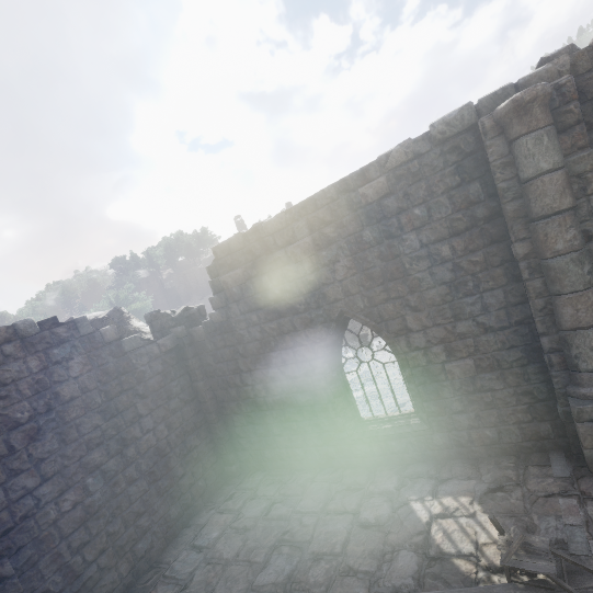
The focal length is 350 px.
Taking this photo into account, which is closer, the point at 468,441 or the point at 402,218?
the point at 402,218

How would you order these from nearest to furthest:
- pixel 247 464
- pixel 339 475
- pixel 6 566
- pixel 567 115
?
pixel 567 115
pixel 6 566
pixel 339 475
pixel 247 464

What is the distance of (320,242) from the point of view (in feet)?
26.6

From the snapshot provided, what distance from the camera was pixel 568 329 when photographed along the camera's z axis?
19.9 feet

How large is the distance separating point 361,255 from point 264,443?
6.36m

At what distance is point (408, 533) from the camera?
21.2 feet

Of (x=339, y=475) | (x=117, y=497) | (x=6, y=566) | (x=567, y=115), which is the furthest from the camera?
(x=339, y=475)

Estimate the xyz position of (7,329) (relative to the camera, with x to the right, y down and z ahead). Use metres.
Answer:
(-6.09, 0.71, 7.31)

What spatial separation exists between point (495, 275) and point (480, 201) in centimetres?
144

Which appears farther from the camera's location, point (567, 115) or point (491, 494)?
point (491, 494)

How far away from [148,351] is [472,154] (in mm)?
9080

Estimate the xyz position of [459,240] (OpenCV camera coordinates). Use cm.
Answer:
(317, -107, 692)

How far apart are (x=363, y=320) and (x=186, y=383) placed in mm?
5895

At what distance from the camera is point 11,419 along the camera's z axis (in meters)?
6.81

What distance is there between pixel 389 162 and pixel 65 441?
9026 millimetres

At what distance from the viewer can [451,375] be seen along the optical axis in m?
7.54

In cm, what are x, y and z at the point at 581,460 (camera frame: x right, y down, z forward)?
(544, 316, 656)

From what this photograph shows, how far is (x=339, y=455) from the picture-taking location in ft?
30.6

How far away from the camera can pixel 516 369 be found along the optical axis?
7006 millimetres

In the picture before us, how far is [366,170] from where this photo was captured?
7.34 meters

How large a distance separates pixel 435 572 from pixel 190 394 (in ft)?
25.2

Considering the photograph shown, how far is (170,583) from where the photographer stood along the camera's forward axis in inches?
290
